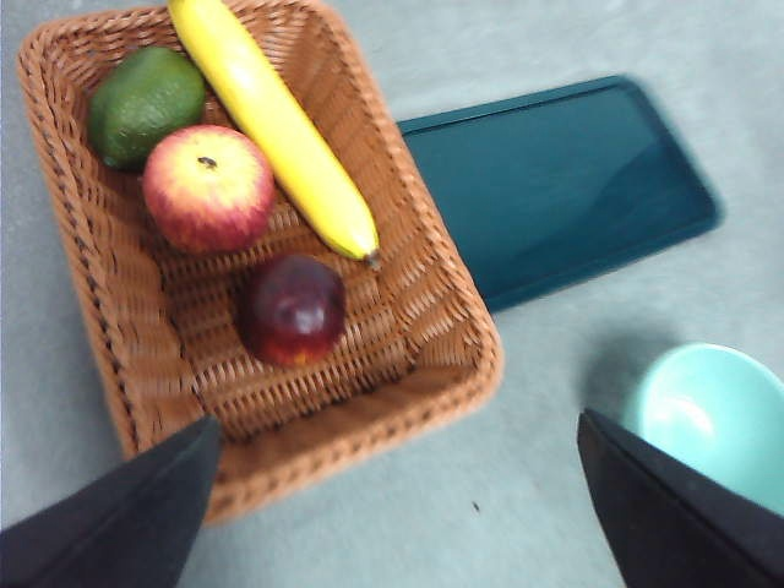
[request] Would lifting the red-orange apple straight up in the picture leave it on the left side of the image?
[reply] Yes
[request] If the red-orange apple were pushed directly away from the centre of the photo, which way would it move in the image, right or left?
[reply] Left
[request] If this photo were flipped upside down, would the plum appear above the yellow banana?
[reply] Yes
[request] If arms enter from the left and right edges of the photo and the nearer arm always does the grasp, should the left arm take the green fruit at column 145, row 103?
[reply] Yes
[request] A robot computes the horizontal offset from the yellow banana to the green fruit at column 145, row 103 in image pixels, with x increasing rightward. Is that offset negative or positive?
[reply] Negative
